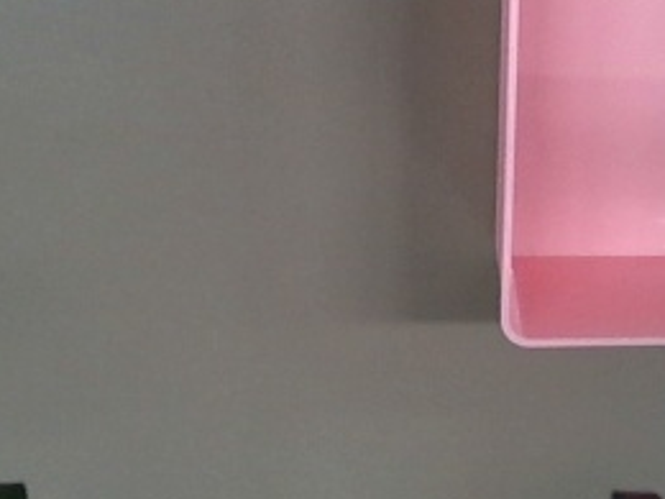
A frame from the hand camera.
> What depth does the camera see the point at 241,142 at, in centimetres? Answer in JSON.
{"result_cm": 56.9}
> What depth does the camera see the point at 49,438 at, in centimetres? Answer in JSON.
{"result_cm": 63.8}
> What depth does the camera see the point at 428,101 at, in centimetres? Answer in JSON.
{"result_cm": 55.7}
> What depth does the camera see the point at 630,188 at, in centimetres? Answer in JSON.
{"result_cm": 56.9}
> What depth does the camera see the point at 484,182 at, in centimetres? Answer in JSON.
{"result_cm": 57.2}
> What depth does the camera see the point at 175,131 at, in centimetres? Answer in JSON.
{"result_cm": 56.8}
